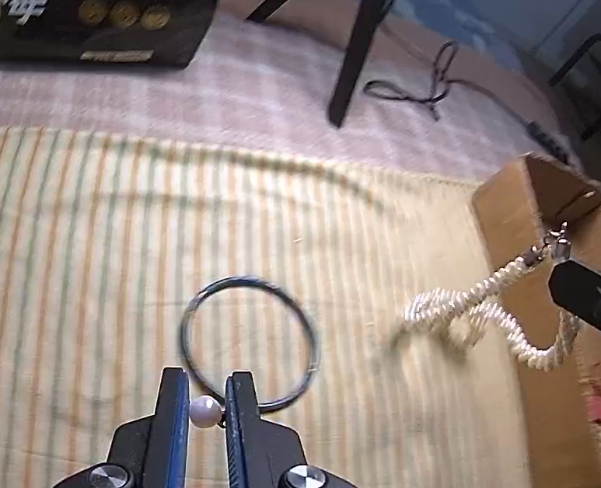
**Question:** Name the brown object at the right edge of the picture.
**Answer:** An open cardboard box.

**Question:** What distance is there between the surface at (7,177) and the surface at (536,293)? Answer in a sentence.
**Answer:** They're about 332 mm apart.

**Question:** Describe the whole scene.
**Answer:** A gripper's two dark jaws reach in from the bottom, near a small pale bead and a thin dark ring lying on a striped cloth. On the right, a twisted strand of white beads hangs from another dark gripper-like tool beside an open cardboard box. Behind the cloth are a pinkish plaid surface, a black object with gold circles and a dark cable.

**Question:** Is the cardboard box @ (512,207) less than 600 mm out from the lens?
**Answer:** Yep

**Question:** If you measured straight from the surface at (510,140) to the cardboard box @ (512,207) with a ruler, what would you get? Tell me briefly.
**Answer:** Straight line: 202 mm.

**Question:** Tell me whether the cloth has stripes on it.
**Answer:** Yes, it's striped.

